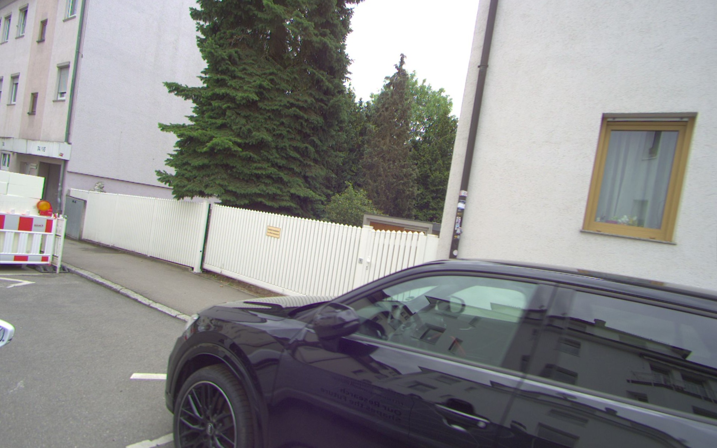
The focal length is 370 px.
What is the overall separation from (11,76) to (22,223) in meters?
14.4

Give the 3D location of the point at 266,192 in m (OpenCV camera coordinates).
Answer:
(-2.32, -1.00, 9.09)

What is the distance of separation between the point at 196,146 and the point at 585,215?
27.6 feet

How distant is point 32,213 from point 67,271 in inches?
50.7

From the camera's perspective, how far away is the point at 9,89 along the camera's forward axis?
53.7 ft

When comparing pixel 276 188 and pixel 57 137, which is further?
pixel 57 137

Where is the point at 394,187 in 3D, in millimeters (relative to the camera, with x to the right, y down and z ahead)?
(1918, -2482, 20236)

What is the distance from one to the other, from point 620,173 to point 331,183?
18390 mm

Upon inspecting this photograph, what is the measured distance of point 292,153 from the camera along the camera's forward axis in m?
9.62

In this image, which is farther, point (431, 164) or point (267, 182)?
point (431, 164)

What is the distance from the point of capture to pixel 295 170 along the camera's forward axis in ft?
32.0

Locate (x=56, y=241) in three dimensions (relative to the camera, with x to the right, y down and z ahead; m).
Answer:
(-6.05, 0.14, 7.35)

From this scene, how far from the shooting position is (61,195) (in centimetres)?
1267

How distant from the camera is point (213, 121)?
886 cm

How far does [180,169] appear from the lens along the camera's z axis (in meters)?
9.09

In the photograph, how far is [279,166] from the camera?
9.61 meters

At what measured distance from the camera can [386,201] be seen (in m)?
18.9

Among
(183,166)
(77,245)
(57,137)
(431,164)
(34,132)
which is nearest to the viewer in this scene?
(183,166)

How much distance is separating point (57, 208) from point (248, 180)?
35.6ft

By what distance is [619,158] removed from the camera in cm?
449

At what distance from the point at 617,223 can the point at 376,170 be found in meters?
15.1

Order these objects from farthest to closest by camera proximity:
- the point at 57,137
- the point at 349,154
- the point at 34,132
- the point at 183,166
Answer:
1. the point at 349,154
2. the point at 34,132
3. the point at 57,137
4. the point at 183,166

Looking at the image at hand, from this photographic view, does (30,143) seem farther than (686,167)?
Yes
